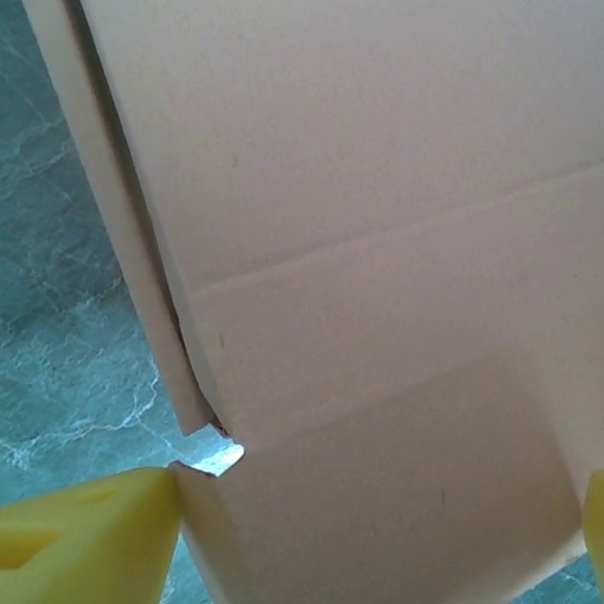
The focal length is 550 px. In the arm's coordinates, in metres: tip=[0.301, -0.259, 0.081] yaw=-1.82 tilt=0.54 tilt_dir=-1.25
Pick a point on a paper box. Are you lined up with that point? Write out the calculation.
Paper box: at (437, 206)
Spot straight below the gripper: (380, 493)
Offset right in the image: about 0.013 m
Offset up in the image: about 0.049 m
Image right, in the arm's axes = (cos(yaw), sin(yaw)) = (cos(-1.82), sin(-1.82)) = (-0.247, -0.969)
Image up, in the arm's axes = (-sin(yaw), cos(yaw)) = (0.969, -0.247)
Move = offset right * image right + offset up * image up = 0.013 * (-0.247, -0.969) + 0.049 * (0.969, -0.247) = (0.044, -0.025) m
New position = tip + move = (0.301, -0.259) + (0.044, -0.025) = (0.345, -0.284) m
Distance to move = sqrt(0.044^2 + (-0.025)^2) = 0.051 m
Lined up (within 0.02 m)? 0.051 >= 0.02, so no
